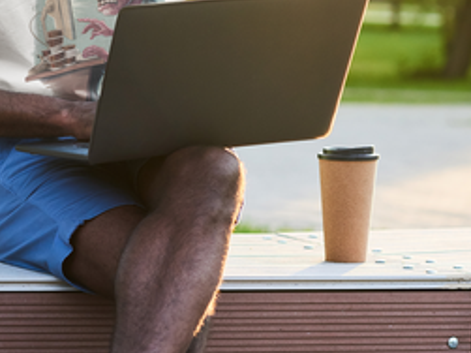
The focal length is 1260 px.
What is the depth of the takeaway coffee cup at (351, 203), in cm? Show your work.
Edges: (348, 147), (353, 262)
True span ≈ 25.4 cm
Span in pixels = sqrt((353 - 348)^2 + (262 - 147)^2) = 115 px
Depth = focal length * true span / span in pixels = 1260 * 25.4 / 115 = 278.3 cm
